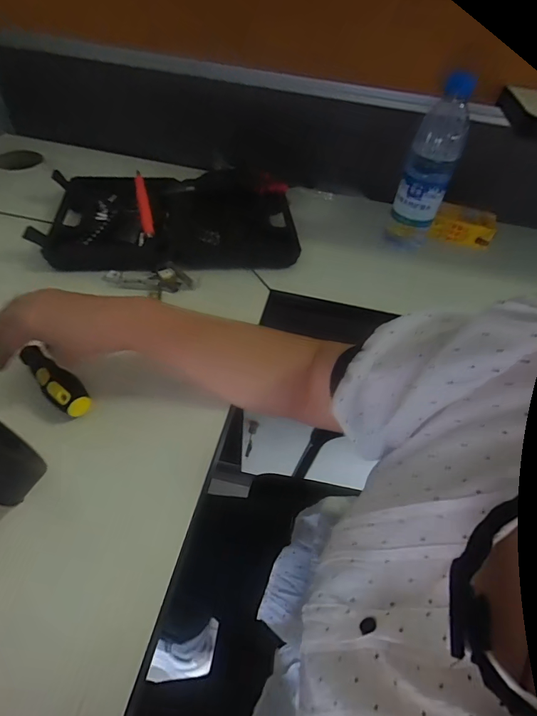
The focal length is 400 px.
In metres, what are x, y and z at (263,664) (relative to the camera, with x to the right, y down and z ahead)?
(-0.008, 0.465, 0.605)

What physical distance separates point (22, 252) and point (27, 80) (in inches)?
15.81

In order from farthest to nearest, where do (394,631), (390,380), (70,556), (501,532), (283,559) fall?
(283,559), (70,556), (390,380), (394,631), (501,532)

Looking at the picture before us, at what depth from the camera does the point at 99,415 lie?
15.55 inches

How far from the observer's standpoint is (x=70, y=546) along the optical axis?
1.234 feet

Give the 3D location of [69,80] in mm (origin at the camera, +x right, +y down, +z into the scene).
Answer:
(-342, -477, 685)

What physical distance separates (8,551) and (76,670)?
11.5cm

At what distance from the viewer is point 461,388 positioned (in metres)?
0.259

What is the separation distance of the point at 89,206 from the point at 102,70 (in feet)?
0.779

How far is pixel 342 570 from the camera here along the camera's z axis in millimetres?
280

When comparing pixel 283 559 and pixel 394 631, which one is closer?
pixel 394 631

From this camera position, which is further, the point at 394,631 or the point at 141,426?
the point at 141,426

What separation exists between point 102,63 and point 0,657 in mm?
778

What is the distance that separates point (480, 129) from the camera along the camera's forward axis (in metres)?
0.602

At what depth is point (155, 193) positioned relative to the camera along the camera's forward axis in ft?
2.036

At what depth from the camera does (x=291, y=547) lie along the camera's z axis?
50.2cm

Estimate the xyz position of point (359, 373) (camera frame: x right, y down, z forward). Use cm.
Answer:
(7.6, 1.3, 33.4)

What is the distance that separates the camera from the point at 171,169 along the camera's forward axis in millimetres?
764

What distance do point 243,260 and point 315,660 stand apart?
45.7 cm

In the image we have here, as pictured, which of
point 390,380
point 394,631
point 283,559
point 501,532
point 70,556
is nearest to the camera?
point 501,532

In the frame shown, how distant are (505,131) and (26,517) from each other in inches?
31.42

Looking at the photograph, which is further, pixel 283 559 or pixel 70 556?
pixel 283 559

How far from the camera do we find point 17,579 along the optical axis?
1.144 feet
